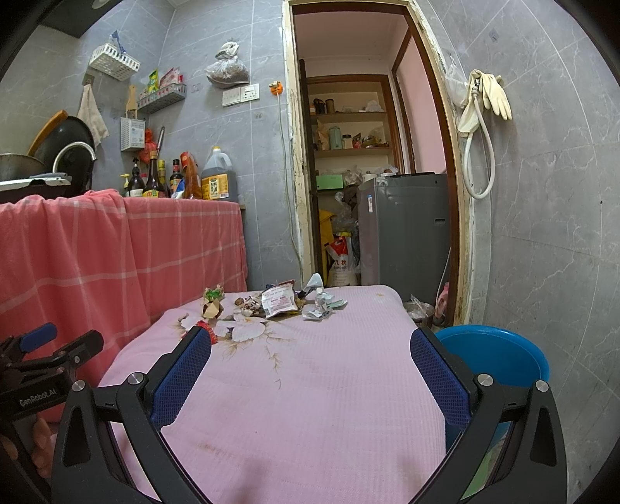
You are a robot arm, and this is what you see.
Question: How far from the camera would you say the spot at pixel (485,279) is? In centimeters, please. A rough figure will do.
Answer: 86 cm

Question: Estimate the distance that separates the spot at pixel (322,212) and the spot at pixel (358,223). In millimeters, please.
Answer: 301 mm

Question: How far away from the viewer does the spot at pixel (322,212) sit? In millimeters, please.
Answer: 1816 mm

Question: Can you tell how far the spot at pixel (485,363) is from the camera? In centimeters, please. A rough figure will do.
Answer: 39 cm

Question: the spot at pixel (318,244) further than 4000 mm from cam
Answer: nope

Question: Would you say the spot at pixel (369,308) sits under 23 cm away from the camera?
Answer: nope

